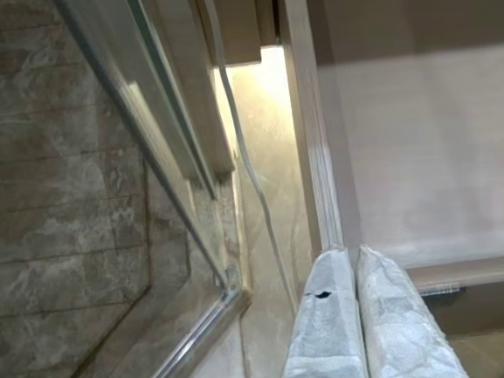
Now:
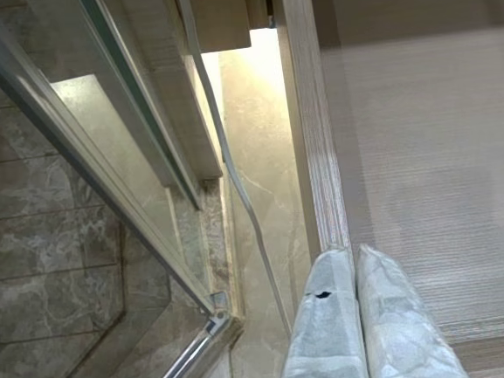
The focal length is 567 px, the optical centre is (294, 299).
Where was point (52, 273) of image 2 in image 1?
[89, 253]
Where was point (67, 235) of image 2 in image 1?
[101, 220]
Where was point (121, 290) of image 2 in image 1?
[148, 267]
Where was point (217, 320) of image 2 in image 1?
[229, 292]
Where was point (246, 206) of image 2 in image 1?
[258, 191]
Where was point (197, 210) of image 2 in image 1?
[213, 200]
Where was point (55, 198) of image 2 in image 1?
[90, 189]
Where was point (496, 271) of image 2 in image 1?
[455, 242]
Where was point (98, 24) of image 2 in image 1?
[148, 48]
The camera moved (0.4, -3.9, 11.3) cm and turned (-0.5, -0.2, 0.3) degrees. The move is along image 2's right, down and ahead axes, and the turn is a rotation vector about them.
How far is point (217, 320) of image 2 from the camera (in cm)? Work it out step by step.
In image 1: (229, 292)
Lens distortion: small
Without the rotation = (229, 292) rotated by (0.5, 0.2, -0.3) degrees = (231, 287)
Parallax in y = 287 - 320 = -33 px
Pixels from centre = 287 - 299 = -12 px
Depth = (focal length * move down - pixels from centre * move ahead) / parallax = (567 * (-3.9) - (-12) * 11.3) / (-33) = (-2211.3 - (-135.6)) / (-33) = -2075.7 / (-33) = 62.9 cm
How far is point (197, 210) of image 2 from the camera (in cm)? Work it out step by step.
In image 1: (213, 200)
Lens distortion: small
Without the rotation = (213, 200) rotated by (0.5, 0.2, -0.3) degrees = (214, 195)
Parallax in x = 214 - 197 = 17 px
Pixels from centre = 214 - 294 = -80 px
Depth = (focal length * move right - pixels from centre * move ahead) / parallax = (567 * 0.4 - (-80) * 11.3) / 17 = (226.8 - (-904)) / 17 = 1130.8 / 17 = 66.5 cm
